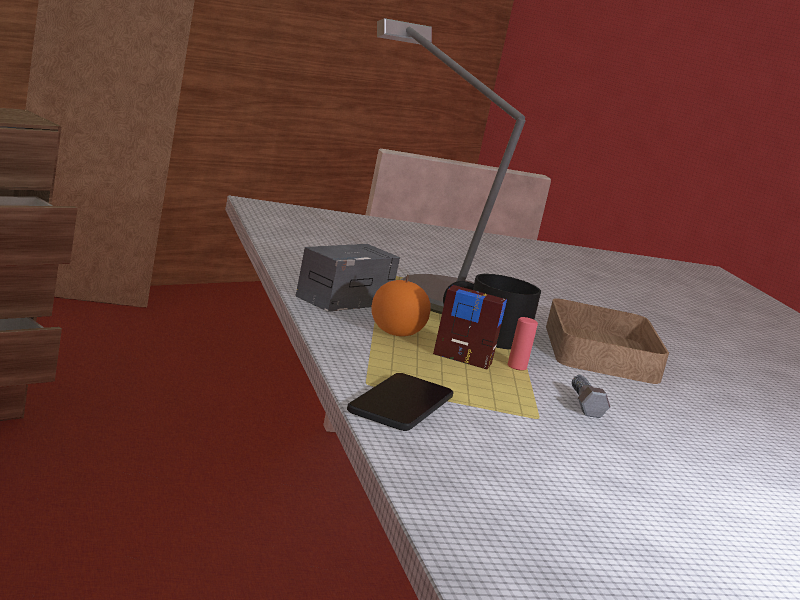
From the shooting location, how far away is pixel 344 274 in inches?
63.98

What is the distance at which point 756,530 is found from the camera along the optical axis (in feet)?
3.962

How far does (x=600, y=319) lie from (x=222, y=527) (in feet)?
3.766

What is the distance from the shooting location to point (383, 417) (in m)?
1.274

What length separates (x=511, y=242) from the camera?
2309 millimetres

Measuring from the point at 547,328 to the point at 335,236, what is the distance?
46.4 centimetres

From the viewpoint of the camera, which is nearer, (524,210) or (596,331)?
(596,331)

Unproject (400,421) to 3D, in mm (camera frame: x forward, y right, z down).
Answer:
(1271, 1, 126)

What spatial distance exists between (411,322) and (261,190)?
2875 mm

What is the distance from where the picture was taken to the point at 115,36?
3.632m

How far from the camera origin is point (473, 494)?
3.778 ft

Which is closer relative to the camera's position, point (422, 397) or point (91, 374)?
point (422, 397)

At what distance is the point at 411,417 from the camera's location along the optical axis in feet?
4.227

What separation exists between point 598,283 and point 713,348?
0.315 metres

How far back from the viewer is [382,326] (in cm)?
156.5

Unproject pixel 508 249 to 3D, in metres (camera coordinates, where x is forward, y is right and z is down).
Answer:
(2.243, 0.199, -0.093)

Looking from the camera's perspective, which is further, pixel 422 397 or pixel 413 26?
pixel 413 26

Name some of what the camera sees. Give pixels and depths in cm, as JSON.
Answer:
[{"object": "box", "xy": [469, 326], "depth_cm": 152.0}, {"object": "tray", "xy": [610, 332], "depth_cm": 179.4}]
